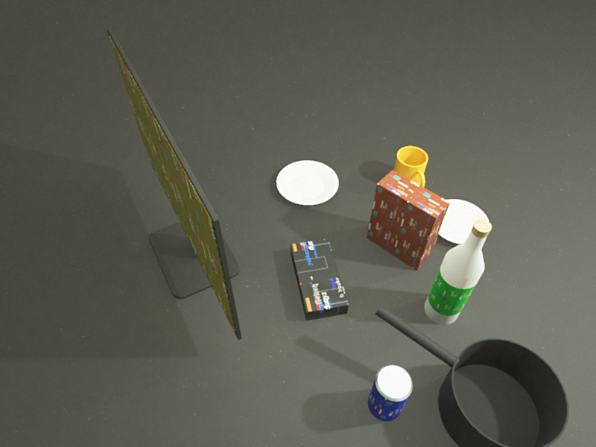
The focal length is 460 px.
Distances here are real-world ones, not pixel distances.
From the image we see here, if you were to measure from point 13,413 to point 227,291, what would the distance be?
51.7cm

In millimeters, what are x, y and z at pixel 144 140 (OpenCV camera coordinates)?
(-378, -205, 1142)

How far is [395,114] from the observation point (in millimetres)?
1513

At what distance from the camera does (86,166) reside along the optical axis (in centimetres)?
134.5

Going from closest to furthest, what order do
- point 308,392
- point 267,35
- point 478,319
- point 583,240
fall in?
point 308,392 → point 478,319 → point 583,240 → point 267,35

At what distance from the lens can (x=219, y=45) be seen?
1779mm

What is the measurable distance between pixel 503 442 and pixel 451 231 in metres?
0.509

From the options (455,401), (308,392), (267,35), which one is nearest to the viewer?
(455,401)

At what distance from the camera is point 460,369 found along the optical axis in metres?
0.958

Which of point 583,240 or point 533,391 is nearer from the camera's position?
point 533,391

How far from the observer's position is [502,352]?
0.913 metres

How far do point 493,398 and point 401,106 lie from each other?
3.171 feet

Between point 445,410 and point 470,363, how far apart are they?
135mm

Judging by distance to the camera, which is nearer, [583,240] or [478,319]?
[478,319]

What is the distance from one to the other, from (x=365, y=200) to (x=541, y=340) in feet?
1.757

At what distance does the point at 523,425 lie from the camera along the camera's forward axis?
34.96 inches

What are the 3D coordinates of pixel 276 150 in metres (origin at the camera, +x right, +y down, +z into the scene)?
(-0.066, -0.222, 1.397)

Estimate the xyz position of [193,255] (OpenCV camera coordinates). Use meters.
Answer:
(-0.257, 0.078, 1.133)

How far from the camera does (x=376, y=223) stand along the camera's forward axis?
3.671 ft

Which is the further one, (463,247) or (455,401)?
(463,247)

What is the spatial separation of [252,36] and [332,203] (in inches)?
36.46

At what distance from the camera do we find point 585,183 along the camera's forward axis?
1314 mm

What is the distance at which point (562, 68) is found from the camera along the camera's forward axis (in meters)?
1.696
